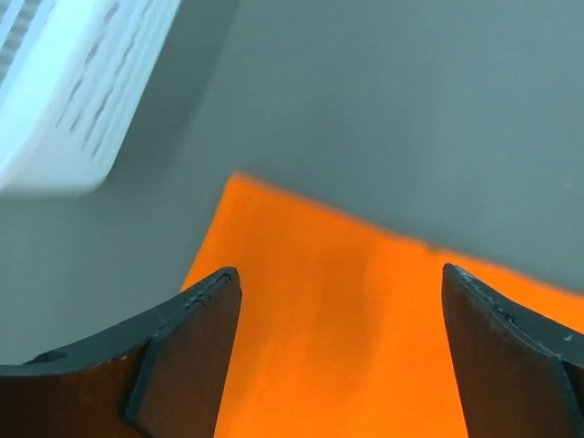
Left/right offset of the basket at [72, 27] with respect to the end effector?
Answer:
Roughly 87 mm to the left for the basket at [72, 27].
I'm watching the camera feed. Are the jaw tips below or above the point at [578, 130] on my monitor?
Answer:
The jaw tips appear below the point at [578, 130] in the frame.
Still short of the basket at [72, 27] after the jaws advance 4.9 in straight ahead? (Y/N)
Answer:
N.
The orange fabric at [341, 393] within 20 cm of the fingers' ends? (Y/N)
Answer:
Y.
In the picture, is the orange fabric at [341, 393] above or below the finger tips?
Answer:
The orange fabric at [341, 393] appears below the finger tips in the picture.
